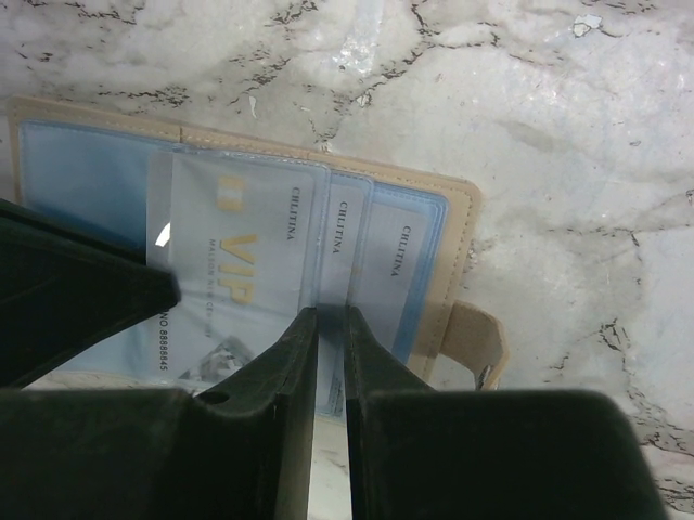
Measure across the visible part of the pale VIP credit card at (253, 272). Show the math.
Real size ~ 4.7 cm
Edges: (169, 264), (301, 278)
Size in pixels = sqrt((301 - 169)**2 + (278 - 264)**2) = 133 px
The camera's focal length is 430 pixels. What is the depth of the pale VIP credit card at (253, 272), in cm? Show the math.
Depth = focal length * real size / size in pixels = 430 * 4.7 / 133 = 15.2 cm
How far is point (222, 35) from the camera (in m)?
0.132
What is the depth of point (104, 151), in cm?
14.0
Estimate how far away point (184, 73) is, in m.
0.137
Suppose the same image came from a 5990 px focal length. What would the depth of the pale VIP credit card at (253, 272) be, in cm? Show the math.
Depth = focal length * real size / size in pixels = 5990 * 4.7 / 133 = 211.7 cm
